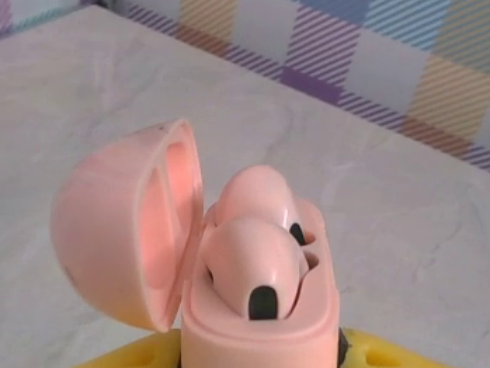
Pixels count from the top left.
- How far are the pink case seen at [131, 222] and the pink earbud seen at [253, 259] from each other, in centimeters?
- approx. 1.7cm
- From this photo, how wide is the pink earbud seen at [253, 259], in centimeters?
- approx. 1.5cm
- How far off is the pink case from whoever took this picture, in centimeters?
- approx. 6.7cm
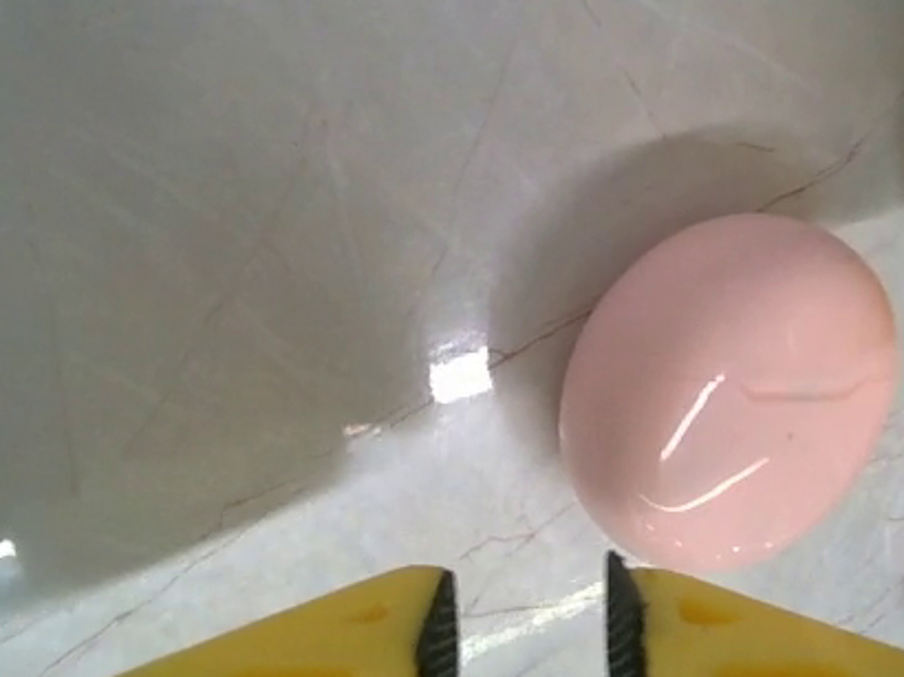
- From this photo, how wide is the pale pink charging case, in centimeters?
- approx. 4.8cm
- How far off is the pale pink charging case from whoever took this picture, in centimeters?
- approx. 10.4cm
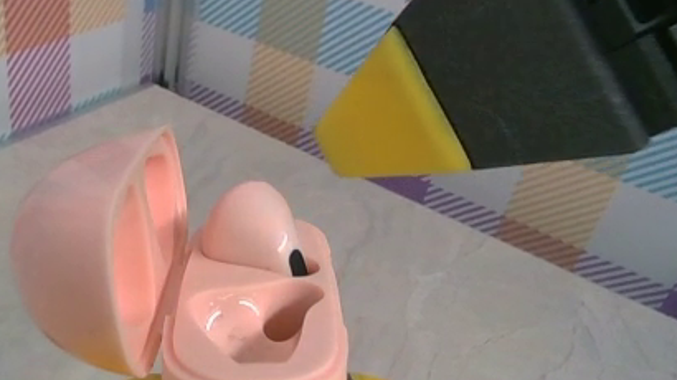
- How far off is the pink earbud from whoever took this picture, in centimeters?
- approx. 8.8cm
